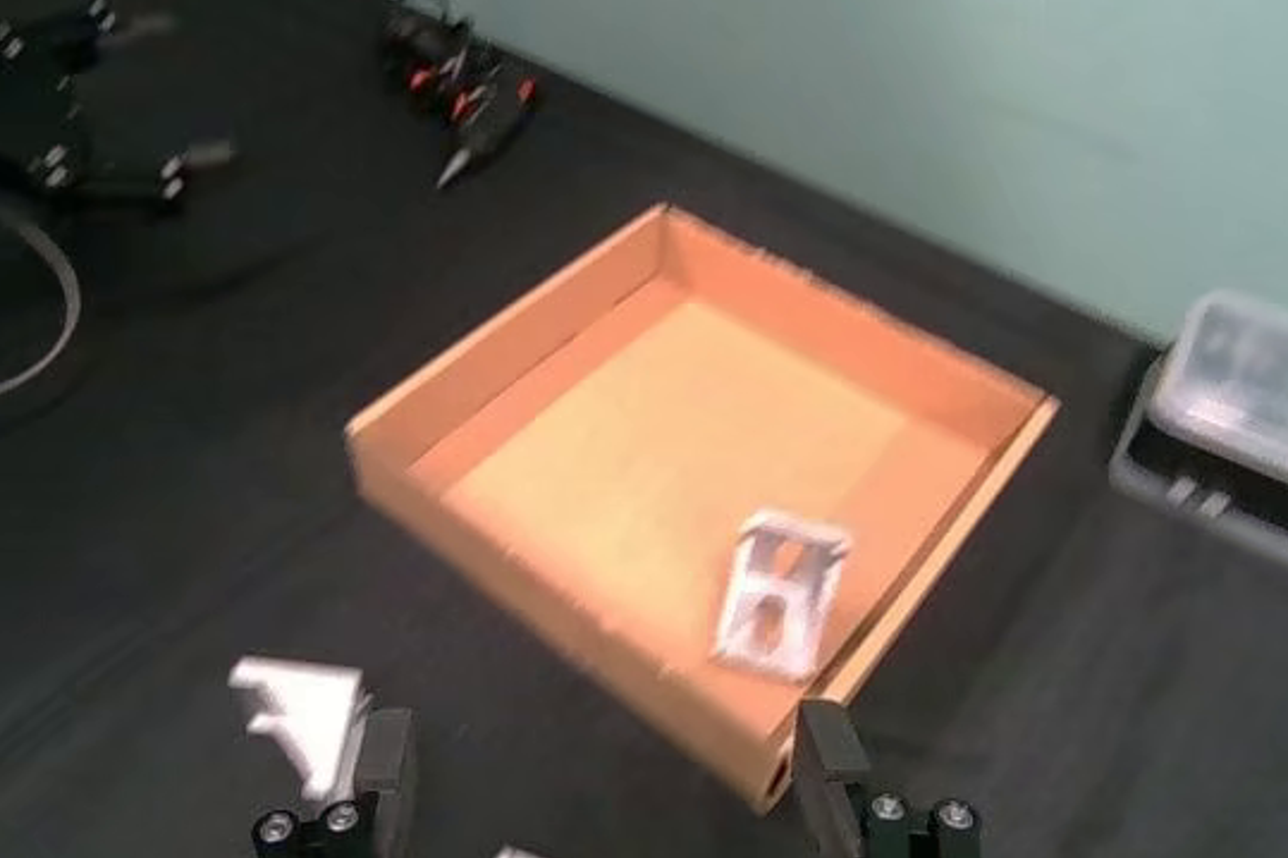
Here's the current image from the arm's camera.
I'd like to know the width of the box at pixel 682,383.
202 millimetres
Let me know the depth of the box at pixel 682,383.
436 millimetres
